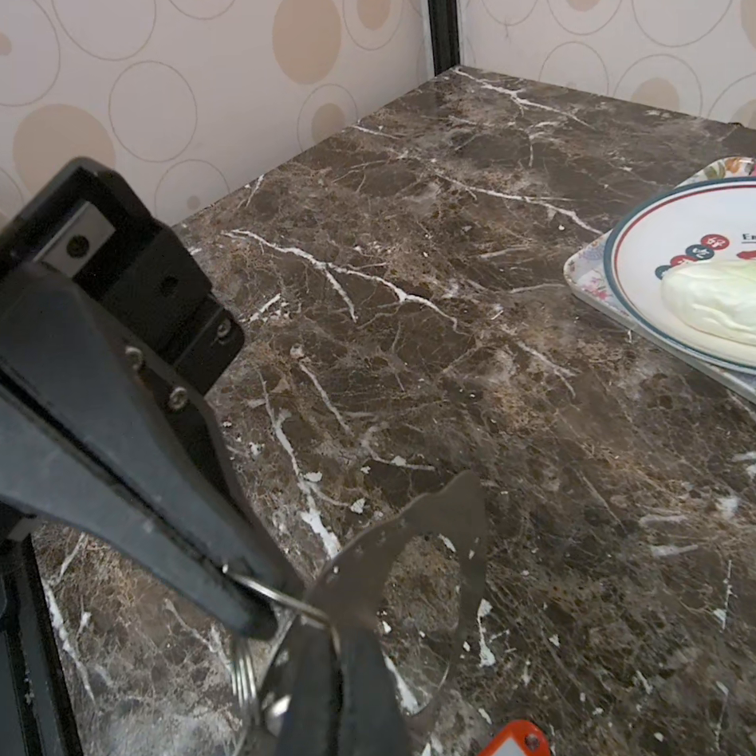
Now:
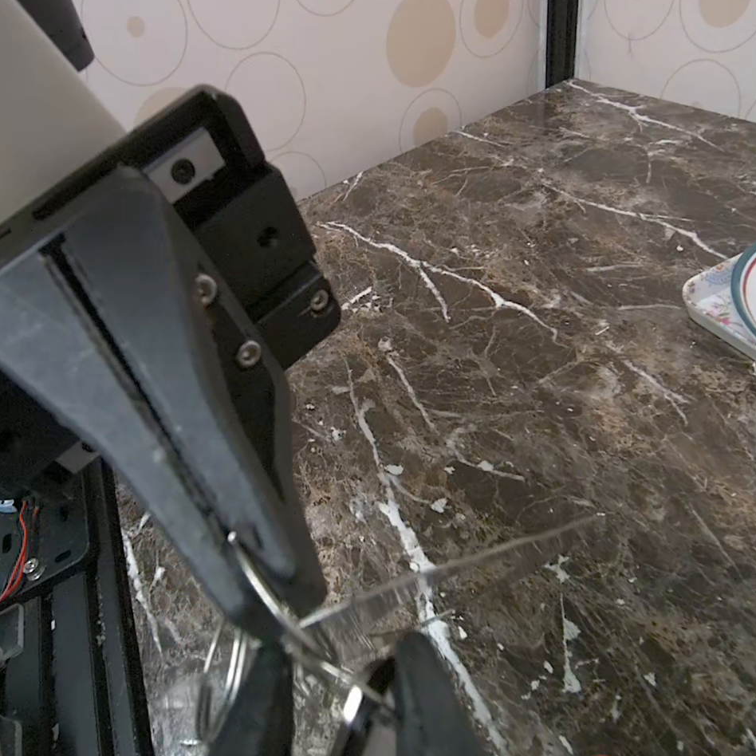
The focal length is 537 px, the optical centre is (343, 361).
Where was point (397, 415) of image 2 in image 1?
[313, 422]
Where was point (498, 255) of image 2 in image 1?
[399, 249]
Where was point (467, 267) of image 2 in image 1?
[371, 264]
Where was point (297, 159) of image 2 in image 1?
[195, 168]
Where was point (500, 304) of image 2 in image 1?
[403, 298]
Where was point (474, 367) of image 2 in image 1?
[383, 364]
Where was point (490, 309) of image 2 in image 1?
[394, 304]
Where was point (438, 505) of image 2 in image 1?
[357, 506]
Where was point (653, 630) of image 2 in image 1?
[555, 594]
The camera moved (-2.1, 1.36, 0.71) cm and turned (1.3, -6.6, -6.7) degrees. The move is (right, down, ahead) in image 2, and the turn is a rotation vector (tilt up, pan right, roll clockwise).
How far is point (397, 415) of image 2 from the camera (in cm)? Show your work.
Same point in image 1: (313, 422)
Lens distortion: small
Without the rotation = (313, 422) rotated by (-1.3, 6.6, 6.7) degrees = (367, 434)
Disparity in x = 367 − 397 = -30 px
Pixels from centre = 367 − 343 = 24 px
Depth = (focal length × move right − pixels from centre × move ahead) ÷ disparity = (537 × (-2.1) − 24 × 0.71) ÷ (-30) = (-1127.7 − 17.04) ÷ (-30) = -1144.74 ÷ (-30) = 38.2 cm
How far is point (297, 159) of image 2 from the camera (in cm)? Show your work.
Same point in image 1: (195, 168)
Lens distortion: small, but non-square pixels can throw off triangulation
Depth ≈ 70.5 cm
